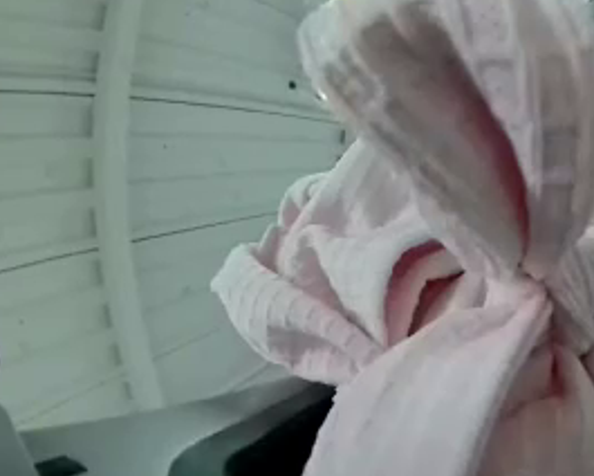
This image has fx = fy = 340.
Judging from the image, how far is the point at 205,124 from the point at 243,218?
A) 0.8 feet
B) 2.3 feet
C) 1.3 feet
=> B
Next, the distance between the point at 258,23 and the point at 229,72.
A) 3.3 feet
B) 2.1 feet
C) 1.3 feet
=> C
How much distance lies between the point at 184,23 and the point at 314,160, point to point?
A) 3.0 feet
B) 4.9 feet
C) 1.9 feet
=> B
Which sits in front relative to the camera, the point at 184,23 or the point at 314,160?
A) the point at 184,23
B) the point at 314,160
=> A
